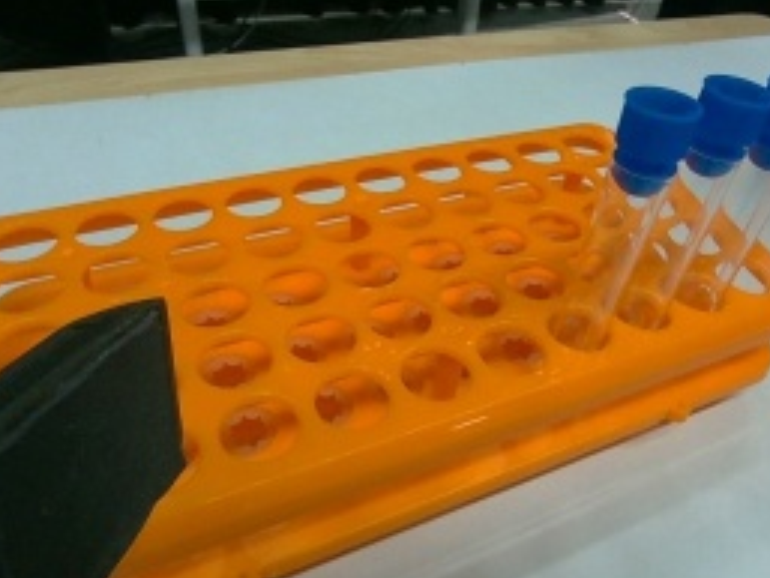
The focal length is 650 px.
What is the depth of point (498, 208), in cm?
22.4
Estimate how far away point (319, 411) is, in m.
0.16
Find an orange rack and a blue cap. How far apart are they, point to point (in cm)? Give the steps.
Orange rack: at (358, 277), depth: about 19.5 cm
Blue cap: at (660, 112), depth: about 13.8 cm
Gap in the image plane: about 7.8 cm
Depth gap = 19.5 - 13.8 = 5.7 cm
Straight-line distance = sqrt(gap in the image plane^2 + depth gap^2) = sqrt(7.8^2 + 5.7^2) = 9.7 cm
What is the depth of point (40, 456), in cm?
6.0
